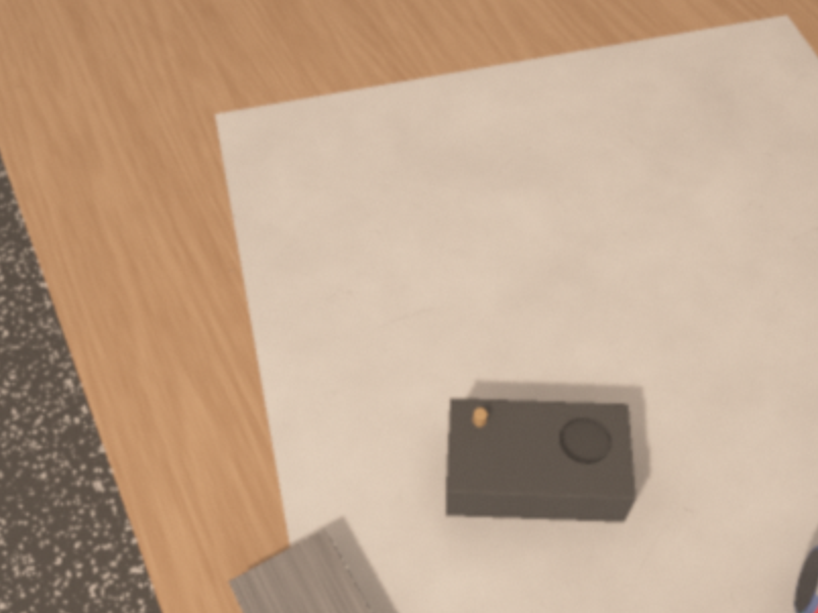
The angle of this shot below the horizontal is 54°.
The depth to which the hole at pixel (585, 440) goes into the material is 5 mm.
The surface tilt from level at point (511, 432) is 0°.
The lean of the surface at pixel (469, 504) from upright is 0°.
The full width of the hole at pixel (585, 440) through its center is 25 mm.
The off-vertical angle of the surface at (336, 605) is 90°.
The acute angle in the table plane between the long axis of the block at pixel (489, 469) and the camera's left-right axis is 4°.
